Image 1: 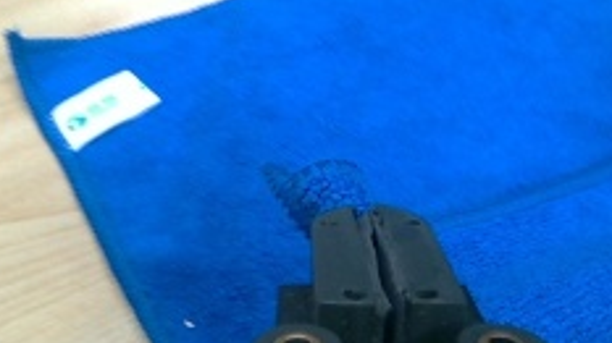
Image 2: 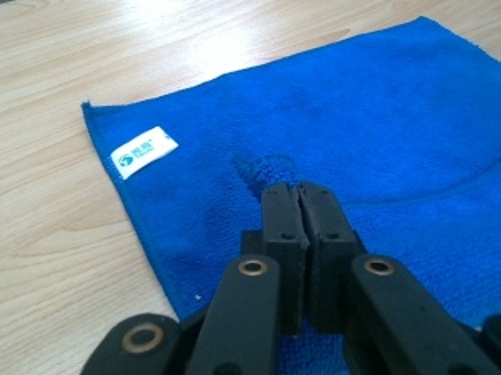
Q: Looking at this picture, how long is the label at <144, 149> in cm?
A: 3.5 cm
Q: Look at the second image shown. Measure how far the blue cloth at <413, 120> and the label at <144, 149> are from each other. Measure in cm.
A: 17.0 cm
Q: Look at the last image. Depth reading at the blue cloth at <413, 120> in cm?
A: 22.6 cm
